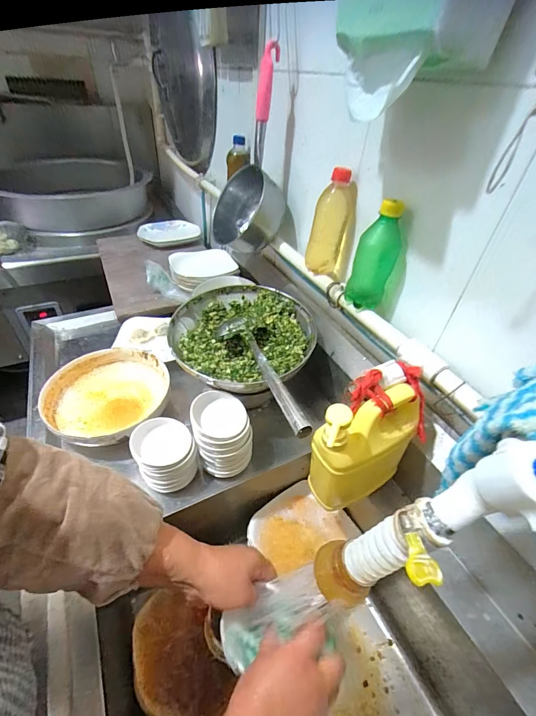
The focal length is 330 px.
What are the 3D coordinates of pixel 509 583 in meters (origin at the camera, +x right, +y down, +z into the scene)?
(0.319, 0.297, 0.428)

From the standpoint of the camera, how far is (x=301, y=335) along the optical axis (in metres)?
0.640

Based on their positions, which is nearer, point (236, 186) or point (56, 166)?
point (236, 186)

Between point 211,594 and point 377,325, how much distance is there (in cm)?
41.4

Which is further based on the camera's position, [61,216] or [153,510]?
[61,216]

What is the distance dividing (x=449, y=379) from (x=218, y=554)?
1.179ft

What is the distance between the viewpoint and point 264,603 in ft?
1.194

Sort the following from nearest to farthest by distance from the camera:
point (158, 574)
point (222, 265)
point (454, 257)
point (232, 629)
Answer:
point (158, 574) → point (232, 629) → point (454, 257) → point (222, 265)

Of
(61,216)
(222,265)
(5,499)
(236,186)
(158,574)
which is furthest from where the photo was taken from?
(61,216)

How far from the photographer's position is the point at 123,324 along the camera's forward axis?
83.3 centimetres

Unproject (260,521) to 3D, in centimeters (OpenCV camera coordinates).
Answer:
(-1.5, 31.0, 61.9)

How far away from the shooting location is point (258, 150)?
0.697m

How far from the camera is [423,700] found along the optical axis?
1.726 ft

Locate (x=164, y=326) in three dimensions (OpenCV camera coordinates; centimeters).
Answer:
(-26.5, -7.9, 83.1)

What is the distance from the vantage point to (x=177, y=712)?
1.437ft

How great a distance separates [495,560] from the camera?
443 millimetres

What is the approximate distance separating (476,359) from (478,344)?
1.9cm

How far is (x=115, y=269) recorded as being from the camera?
1.030 m

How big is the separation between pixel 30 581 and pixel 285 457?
393 millimetres

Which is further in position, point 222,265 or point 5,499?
point 222,265

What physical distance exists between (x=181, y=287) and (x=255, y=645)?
2.610 feet

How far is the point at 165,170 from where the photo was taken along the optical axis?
1.606 metres

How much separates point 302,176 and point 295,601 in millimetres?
762
